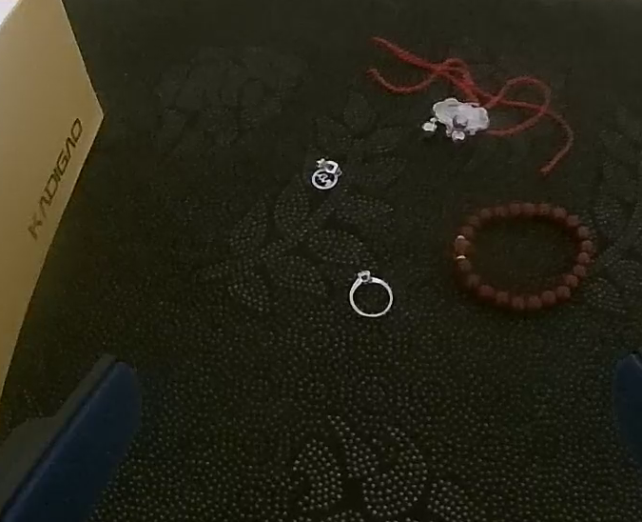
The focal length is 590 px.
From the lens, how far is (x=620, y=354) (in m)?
0.24

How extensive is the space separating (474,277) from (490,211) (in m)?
0.04

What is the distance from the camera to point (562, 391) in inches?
9.13

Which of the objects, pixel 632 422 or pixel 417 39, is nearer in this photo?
pixel 632 422

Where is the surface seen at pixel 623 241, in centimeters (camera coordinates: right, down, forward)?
(15.3, -0.7, 26.9)

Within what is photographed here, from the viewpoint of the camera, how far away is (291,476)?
8.74 inches

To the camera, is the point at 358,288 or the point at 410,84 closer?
the point at 358,288

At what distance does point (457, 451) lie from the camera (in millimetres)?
223

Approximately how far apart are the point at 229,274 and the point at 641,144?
0.804 feet

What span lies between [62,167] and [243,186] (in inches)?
3.90

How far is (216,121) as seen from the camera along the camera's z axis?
0.33 meters

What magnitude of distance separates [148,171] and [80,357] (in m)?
0.11

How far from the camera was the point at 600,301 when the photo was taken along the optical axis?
25.3 centimetres

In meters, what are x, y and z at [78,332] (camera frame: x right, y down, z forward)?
(-0.115, 0.036, 0.259)

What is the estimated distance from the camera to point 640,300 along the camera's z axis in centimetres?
25.1

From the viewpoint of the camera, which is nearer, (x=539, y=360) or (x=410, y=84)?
(x=539, y=360)

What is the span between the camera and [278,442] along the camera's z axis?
9.04 inches

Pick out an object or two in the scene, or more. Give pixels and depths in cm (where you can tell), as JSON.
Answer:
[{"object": "silver ring", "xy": [369, 294]}, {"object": "small charm", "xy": [324, 172], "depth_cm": 30.0}, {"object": "red cord pendant", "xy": [462, 105]}, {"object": "red bead bracelet", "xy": [523, 250]}, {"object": "yellow box", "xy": [28, 182], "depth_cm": 25.6}]
